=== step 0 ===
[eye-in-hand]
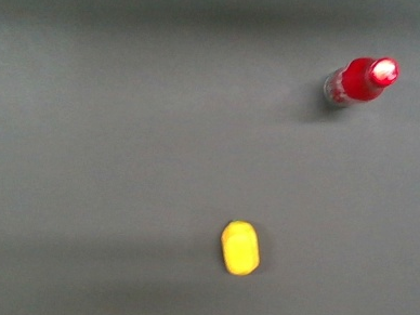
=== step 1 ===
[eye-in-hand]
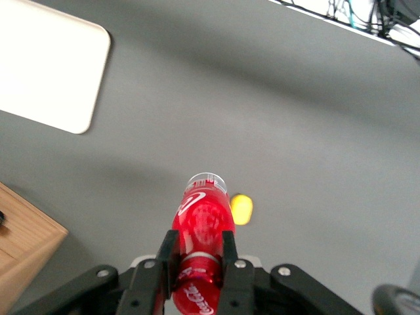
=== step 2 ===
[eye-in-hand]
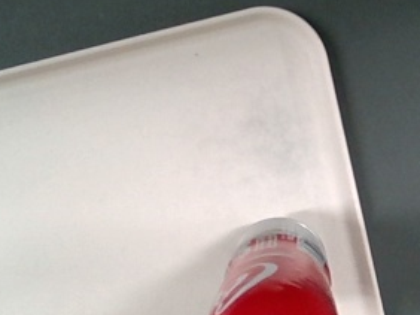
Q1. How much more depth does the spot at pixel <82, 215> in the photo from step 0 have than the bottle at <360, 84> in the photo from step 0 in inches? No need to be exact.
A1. 7 in

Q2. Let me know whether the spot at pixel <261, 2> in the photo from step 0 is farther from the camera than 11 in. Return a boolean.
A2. True

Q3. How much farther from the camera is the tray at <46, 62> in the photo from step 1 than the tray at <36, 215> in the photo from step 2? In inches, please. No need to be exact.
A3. 10 in

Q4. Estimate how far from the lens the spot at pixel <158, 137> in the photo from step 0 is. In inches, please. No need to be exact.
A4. 24 in

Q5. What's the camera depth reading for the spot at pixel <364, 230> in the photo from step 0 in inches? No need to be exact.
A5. 24 in

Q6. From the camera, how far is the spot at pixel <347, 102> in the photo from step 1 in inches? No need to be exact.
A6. 25 in

